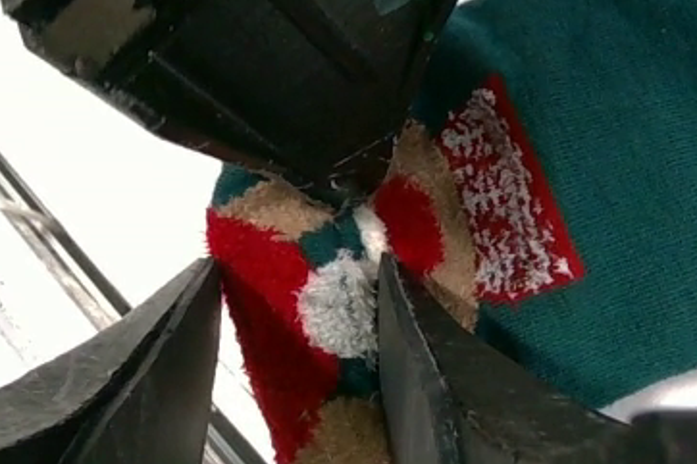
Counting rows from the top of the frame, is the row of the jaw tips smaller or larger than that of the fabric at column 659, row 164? Larger.
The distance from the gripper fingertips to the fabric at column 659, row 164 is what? 0.071 m.
